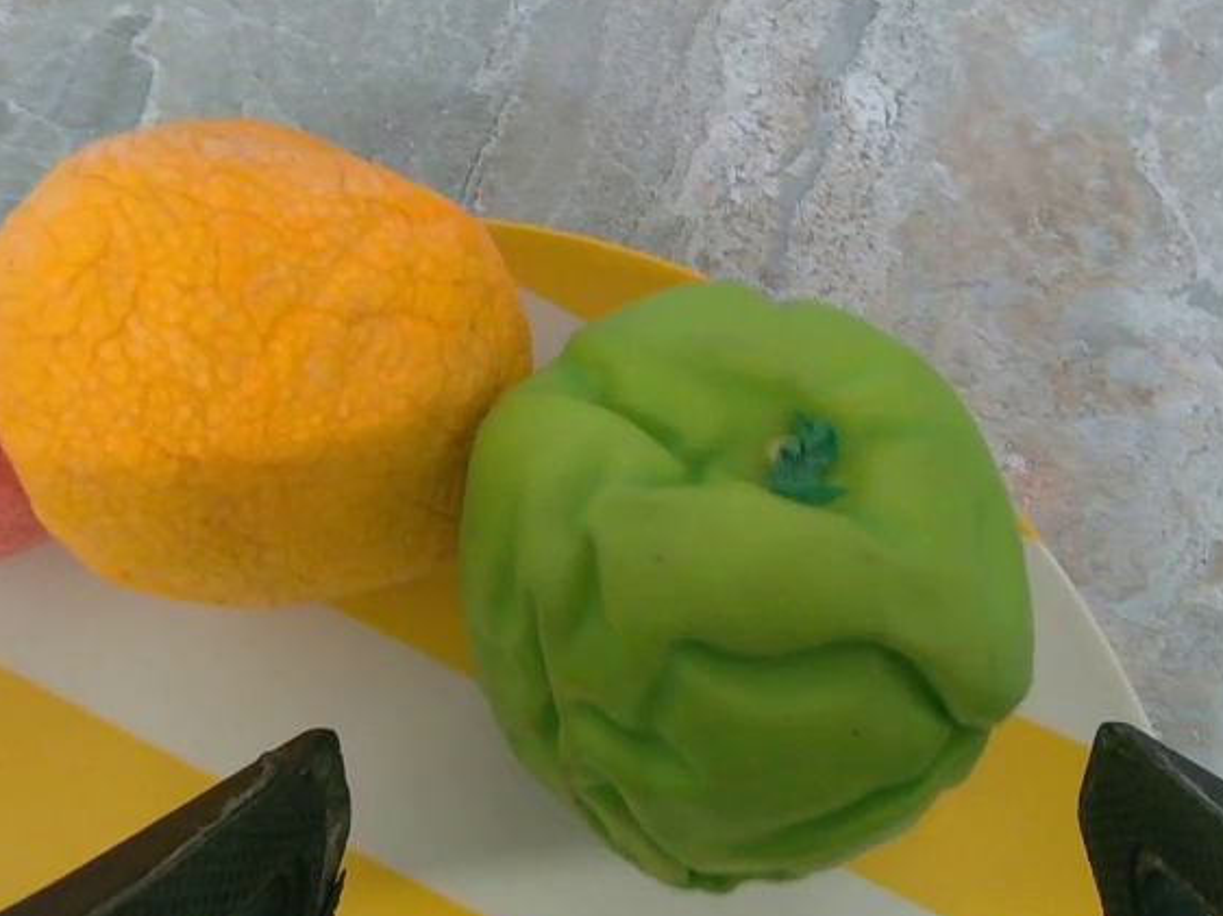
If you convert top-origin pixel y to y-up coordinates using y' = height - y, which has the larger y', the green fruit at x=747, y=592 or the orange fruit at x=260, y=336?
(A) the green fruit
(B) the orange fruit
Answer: B
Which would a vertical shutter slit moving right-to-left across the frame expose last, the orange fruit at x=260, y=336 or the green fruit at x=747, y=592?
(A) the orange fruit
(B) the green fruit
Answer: A
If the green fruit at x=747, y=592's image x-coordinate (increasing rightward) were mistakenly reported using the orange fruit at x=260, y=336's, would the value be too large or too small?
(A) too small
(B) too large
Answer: A
